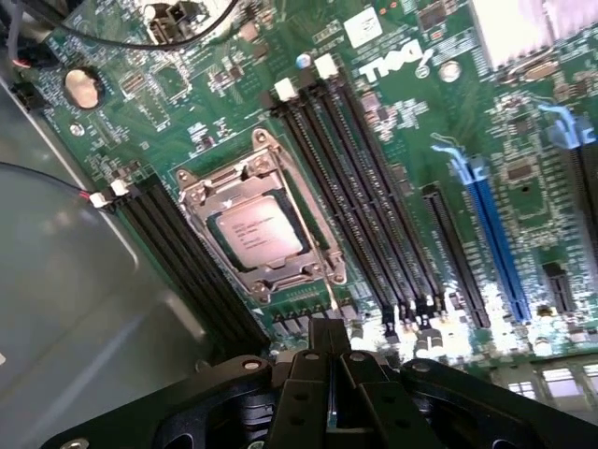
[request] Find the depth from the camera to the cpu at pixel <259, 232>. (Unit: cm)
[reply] Roughly 21.3 cm from the viewpoint.
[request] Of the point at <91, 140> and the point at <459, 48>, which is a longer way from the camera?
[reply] The point at <91, 140>, it's more distant.
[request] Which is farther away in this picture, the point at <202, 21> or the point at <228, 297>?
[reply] It's the point at <228, 297>.
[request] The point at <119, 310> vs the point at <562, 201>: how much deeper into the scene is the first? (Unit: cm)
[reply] 5.4 cm.
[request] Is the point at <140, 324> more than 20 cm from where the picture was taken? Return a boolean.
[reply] true
